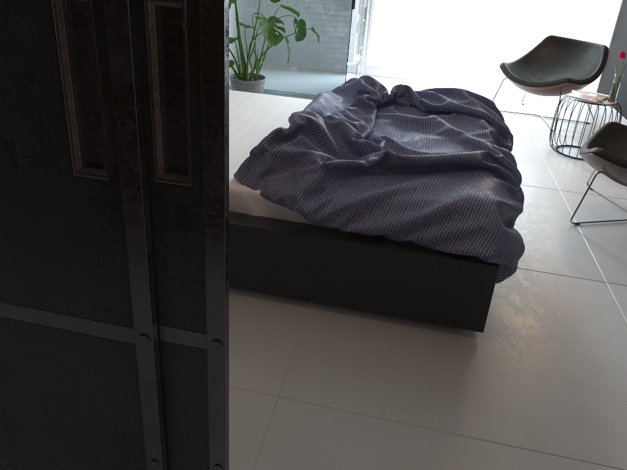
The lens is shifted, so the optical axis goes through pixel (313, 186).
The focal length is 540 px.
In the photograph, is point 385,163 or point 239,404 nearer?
point 239,404

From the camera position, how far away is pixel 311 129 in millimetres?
2325

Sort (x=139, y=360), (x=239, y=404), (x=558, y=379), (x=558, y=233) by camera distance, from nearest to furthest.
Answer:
1. (x=139, y=360)
2. (x=239, y=404)
3. (x=558, y=379)
4. (x=558, y=233)

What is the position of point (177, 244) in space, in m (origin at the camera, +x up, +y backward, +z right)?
(-0.10, -0.90, -0.23)

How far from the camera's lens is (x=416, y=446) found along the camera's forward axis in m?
1.63

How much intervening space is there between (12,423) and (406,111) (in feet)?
7.78

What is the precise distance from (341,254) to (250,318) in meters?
0.44

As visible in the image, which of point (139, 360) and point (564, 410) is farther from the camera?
point (564, 410)

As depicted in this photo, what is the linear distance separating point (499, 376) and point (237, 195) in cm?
119

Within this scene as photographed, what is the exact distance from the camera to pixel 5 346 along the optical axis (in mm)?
1054

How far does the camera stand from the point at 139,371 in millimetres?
1001

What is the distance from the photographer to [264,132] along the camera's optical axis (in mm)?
2820

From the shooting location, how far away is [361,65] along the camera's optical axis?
20.1 feet

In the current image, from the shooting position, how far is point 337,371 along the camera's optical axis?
6.21ft

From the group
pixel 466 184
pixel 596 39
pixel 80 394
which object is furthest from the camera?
pixel 596 39

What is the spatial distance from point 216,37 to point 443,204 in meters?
1.45

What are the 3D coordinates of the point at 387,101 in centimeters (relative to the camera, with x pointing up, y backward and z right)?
(48, -306, 42)

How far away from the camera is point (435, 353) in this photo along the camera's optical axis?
6.59ft

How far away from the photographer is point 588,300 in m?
2.39

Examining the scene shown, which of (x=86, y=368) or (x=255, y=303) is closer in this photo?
(x=86, y=368)

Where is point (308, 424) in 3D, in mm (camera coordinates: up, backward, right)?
(-737, -1677, -16)

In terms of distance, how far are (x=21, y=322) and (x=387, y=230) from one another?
4.28 ft

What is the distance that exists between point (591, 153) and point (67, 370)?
2749 mm
